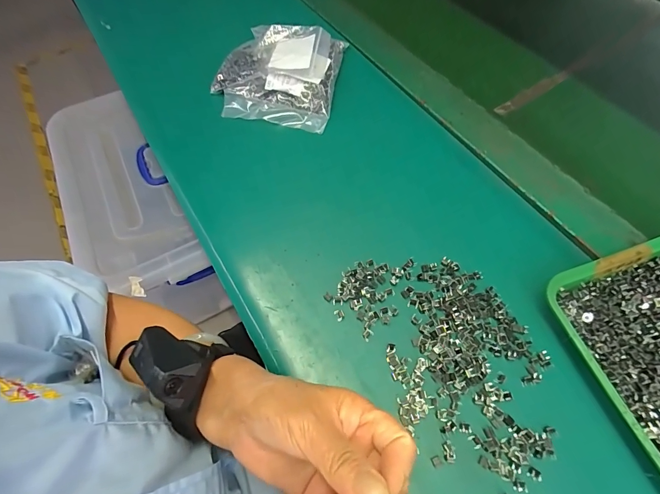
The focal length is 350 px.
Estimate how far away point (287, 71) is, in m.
0.42
